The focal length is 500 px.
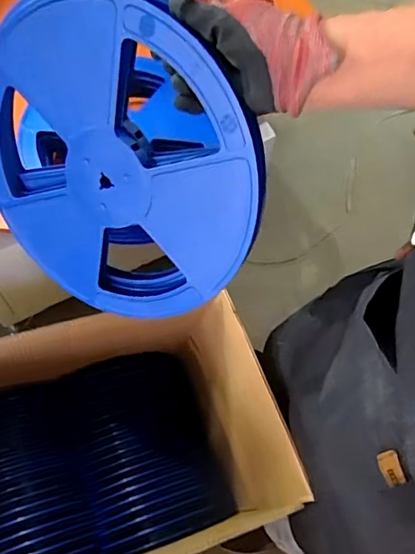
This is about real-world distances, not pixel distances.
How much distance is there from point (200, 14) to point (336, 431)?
0.379 meters

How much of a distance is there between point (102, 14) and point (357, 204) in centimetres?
126.6

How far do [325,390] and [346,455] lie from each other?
0.086 metres

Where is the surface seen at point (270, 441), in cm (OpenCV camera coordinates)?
(9.8, 25.7, 75.8)

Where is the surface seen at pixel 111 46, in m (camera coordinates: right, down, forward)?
(-0.089, -0.203, 0.479)

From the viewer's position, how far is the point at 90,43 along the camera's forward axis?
19.17 inches

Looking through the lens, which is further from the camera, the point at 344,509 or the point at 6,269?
the point at 6,269

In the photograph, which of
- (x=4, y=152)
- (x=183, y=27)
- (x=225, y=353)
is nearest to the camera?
(x=183, y=27)

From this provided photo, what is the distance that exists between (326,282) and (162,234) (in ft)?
2.601

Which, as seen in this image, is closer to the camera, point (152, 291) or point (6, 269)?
point (152, 291)

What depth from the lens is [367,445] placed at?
0.418 meters

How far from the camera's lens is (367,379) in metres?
0.421

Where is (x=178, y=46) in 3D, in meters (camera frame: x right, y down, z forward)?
(-0.026, -0.183, 0.438)

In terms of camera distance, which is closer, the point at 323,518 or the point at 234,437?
the point at 323,518

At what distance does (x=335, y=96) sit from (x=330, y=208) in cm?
121.3

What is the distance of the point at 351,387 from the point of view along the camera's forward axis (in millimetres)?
461

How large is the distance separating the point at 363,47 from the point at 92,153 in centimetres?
25.8

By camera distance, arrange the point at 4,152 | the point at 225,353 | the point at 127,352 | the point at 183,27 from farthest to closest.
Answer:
1. the point at 127,352
2. the point at 225,353
3. the point at 4,152
4. the point at 183,27

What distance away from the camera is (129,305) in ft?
1.950

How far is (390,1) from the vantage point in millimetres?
2057

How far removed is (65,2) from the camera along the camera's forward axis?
45.9cm

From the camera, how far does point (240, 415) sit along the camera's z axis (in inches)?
32.42

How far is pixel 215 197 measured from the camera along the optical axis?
49.6cm
